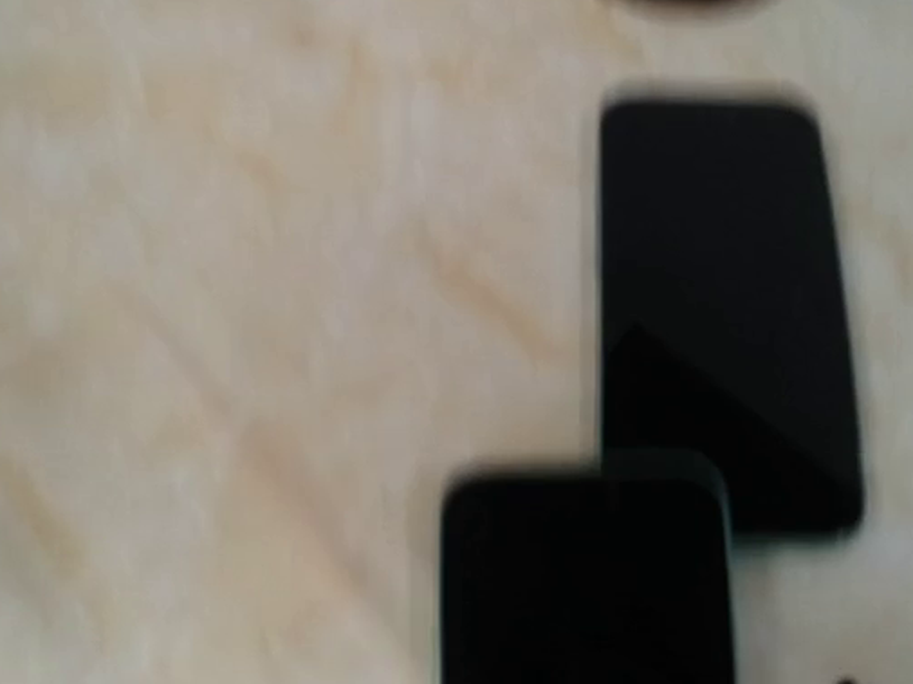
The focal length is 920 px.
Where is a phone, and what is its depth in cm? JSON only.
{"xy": [724, 311], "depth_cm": 24.9}
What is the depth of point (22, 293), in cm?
29.0
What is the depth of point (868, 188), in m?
0.272
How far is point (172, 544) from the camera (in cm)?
24.3
